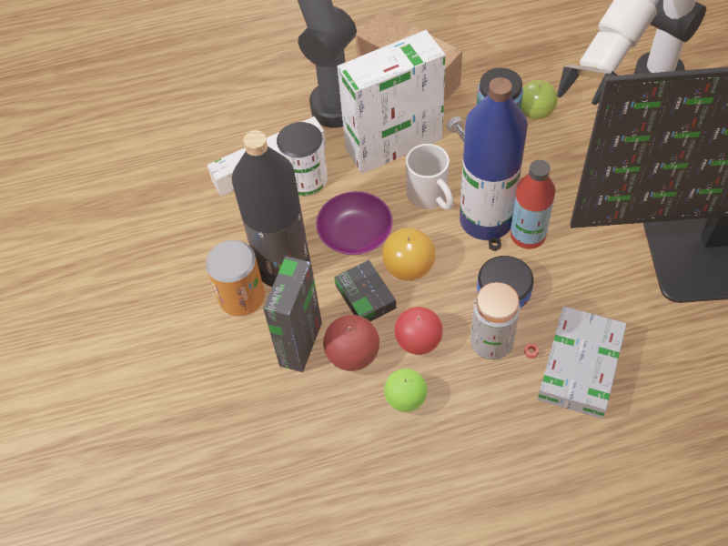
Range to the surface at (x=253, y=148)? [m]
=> 1.2 metres, roughly.
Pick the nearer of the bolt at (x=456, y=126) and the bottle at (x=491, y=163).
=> The bottle is closest.
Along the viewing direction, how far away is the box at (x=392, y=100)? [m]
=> Depth: 1.5 metres.
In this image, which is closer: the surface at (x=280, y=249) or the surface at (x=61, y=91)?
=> the surface at (x=280, y=249)
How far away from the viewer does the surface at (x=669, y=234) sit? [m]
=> 1.5 metres from the camera.
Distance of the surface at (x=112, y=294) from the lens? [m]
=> About 1.5 metres.
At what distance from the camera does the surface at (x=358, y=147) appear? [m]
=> I'd estimate 1.5 metres.
